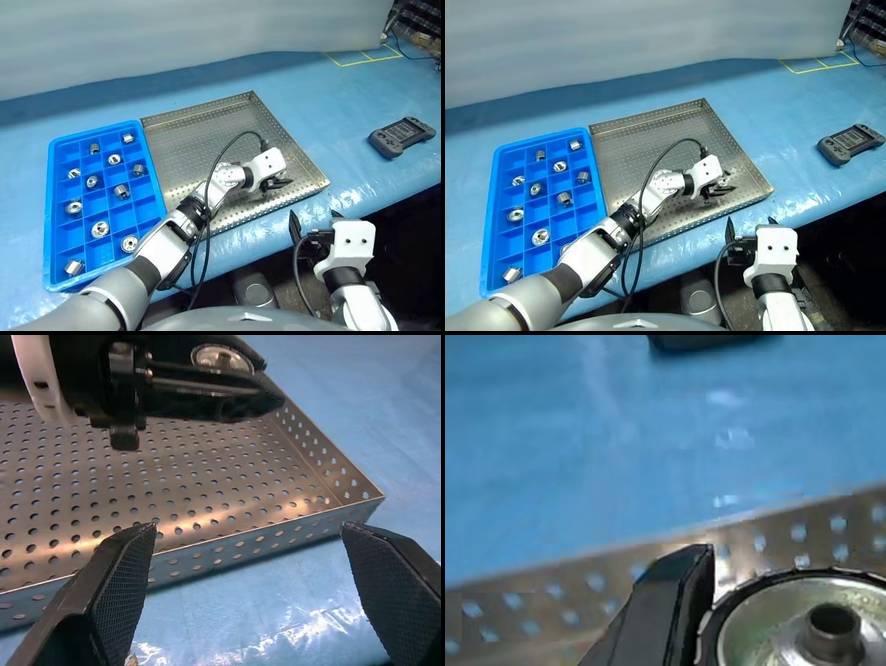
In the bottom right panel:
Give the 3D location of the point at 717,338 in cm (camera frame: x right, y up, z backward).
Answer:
(3.3, 10.4, -37.9)

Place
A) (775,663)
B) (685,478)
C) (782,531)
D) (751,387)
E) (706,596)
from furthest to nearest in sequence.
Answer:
1. (751,387)
2. (685,478)
3. (782,531)
4. (706,596)
5. (775,663)

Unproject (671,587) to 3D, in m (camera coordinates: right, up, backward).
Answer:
(0.001, -0.012, -0.086)

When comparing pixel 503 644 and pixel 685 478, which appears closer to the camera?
pixel 503 644

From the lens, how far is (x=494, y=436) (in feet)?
1.176

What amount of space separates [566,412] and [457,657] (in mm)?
186

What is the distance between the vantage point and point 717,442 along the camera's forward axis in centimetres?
29.8

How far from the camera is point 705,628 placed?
3.14 inches

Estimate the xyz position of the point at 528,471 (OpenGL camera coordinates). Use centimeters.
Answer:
(-6.9, 1.5, -31.9)

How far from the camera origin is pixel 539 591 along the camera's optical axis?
0.690 ft

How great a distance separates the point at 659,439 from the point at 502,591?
0.426 feet

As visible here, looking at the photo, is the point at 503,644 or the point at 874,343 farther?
the point at 874,343

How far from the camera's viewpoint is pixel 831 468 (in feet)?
0.854

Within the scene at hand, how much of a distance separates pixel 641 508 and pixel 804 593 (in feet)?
0.625

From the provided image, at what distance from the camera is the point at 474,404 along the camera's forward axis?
1.315ft

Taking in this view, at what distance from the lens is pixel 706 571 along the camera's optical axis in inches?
3.76

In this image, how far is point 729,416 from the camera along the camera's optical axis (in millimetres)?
315

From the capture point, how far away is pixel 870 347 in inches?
13.41

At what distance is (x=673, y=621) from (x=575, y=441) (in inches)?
10.33

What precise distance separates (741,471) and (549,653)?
0.394 feet

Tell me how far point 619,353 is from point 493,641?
9.97 inches

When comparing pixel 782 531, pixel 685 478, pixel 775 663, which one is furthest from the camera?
pixel 685 478

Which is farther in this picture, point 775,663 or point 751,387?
point 751,387
